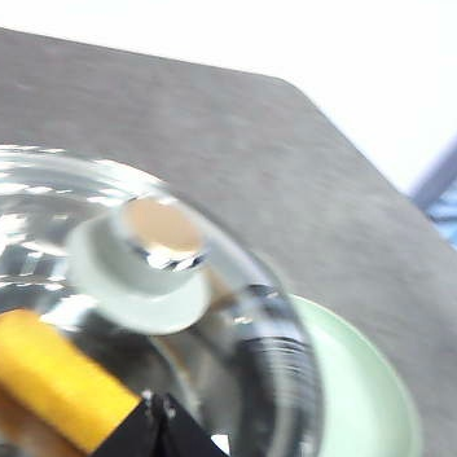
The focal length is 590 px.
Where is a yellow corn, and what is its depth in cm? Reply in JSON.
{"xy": [56, 377], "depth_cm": 27.9}
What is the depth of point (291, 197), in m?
0.775
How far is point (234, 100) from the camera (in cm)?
92.0
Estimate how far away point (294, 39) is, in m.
1.042
